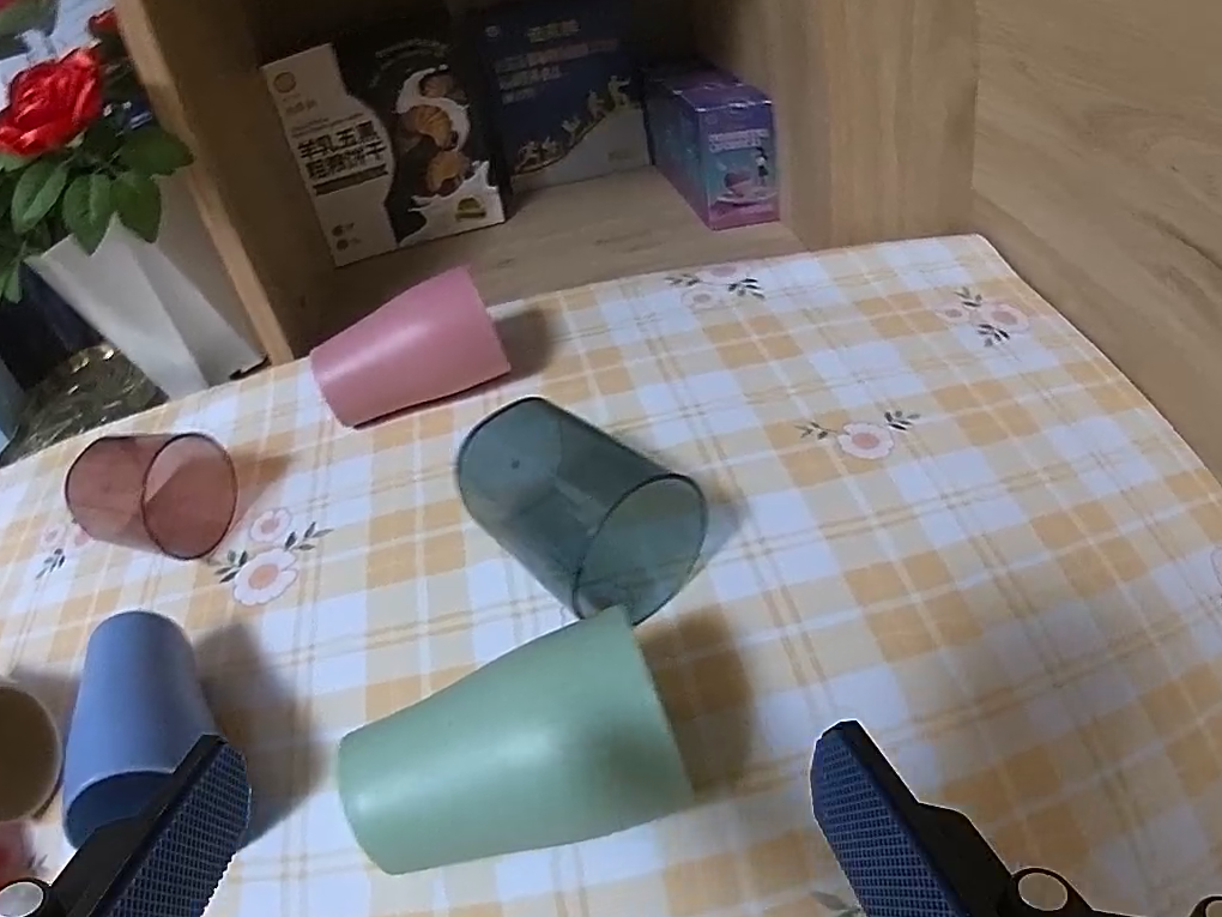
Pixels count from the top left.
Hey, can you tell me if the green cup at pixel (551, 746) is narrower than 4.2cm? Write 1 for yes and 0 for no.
0
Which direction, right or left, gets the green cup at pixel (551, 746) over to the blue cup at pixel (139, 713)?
Left.
